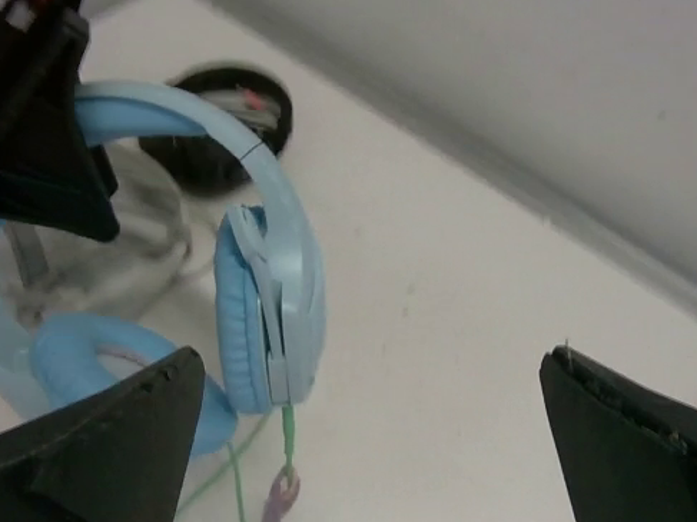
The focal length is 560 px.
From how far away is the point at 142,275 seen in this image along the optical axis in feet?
1.603

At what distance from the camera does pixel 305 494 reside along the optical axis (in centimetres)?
47.1

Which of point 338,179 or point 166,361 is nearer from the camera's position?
point 166,361

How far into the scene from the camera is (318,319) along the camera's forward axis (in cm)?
29.8

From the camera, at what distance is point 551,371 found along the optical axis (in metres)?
0.139

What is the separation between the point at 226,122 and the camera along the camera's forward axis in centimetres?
26.8

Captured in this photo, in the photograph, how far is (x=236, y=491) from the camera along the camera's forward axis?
46.8cm

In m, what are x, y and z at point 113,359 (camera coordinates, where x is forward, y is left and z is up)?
(0.311, 0.127, -0.054)

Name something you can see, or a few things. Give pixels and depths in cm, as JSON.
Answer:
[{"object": "purple plug", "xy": [279, 492], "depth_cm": 47.0}]

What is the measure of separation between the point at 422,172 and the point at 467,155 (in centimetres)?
7.5

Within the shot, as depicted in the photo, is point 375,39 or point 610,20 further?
point 375,39

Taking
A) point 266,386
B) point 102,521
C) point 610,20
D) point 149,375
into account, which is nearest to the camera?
point 102,521

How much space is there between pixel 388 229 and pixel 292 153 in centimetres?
14.9

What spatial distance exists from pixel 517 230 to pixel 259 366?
1.430 ft

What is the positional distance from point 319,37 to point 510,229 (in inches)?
15.33

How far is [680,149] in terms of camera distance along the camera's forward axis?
56.7cm

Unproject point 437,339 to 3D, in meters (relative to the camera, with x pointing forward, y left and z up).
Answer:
(0.555, -0.089, -0.078)

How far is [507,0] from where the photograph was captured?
23.23 inches
